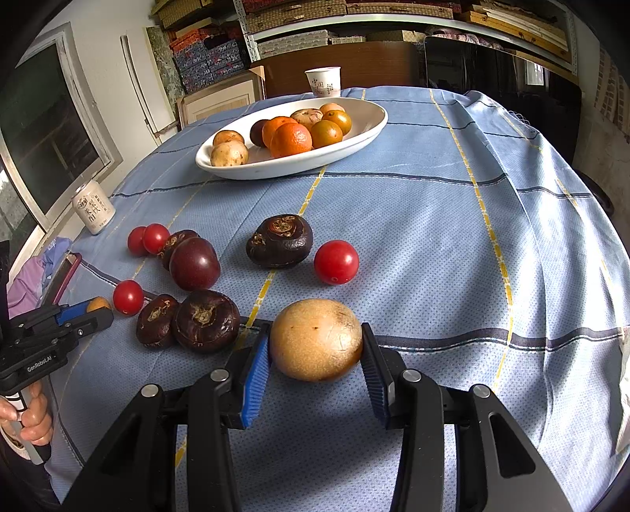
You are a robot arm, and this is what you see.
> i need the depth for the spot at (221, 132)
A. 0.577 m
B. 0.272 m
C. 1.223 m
B
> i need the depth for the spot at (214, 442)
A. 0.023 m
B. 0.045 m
B
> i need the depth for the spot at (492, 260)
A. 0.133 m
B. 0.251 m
A
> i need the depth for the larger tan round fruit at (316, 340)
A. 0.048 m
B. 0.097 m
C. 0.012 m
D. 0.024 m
B
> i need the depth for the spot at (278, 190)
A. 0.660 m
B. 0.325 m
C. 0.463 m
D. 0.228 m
D
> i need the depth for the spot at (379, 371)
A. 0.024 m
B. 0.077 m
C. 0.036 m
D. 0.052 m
B
